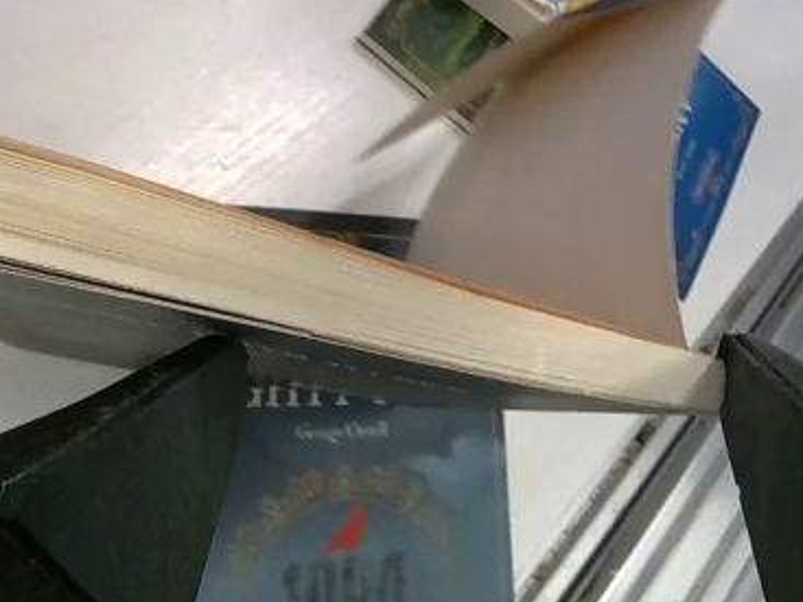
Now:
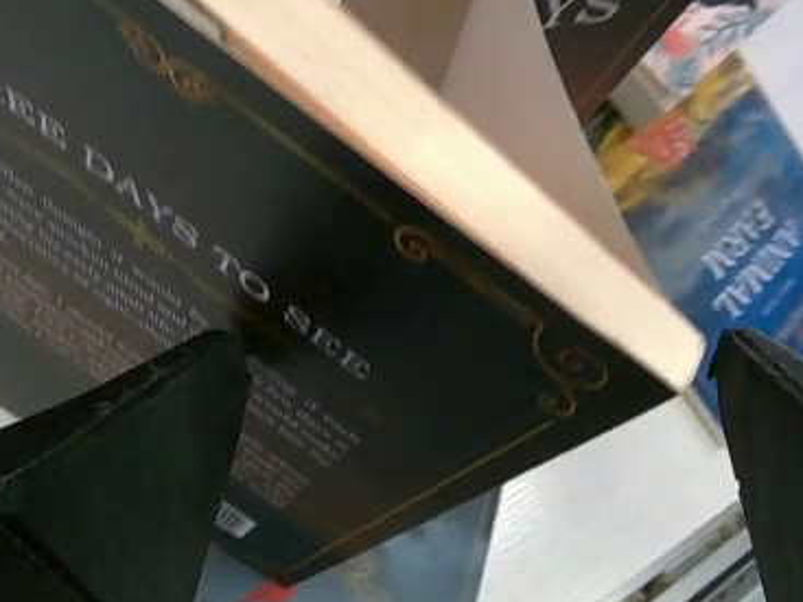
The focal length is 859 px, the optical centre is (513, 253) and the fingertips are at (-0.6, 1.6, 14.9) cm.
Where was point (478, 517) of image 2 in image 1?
[489, 424]
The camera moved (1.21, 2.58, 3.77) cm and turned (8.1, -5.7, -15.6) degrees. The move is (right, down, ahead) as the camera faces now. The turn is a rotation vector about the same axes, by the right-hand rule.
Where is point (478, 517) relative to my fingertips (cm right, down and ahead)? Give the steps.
In image 1: (489, 424)
Lens distortion: small
Without the rotation = (489, 424) rotated by (-8.1, 5.7, 15.6) degrees = (511, 552)
Disparity in y = 552 − 517 = 35 px
Pixels from centre = 552 − 253 = 299 px
Depth = (focal length × move down − pixels from centre × move ahead) / disparity = (859 × 2.58 − 299 × 3.77) / 35 = (2216.22 − 1127.23) / 35 = 1088.99 / 35 = 31.1 cm
Right of the camera = (x − centre x) × depth / focal length = (478 − 513) × 31.1 / 859 = -1.3 cm
Down from the camera = (y − centre y) × depth / focal length = (517 − 253) × 31.1 / 859 = 9.6 cm
Offset = (right, down, depth) − fingertips = (-1.3, 9.6, 31.1) − (-0.6, 1.6, 14.9) = (-0.7, 8.0, 16.2) cm
Between the fingers? no
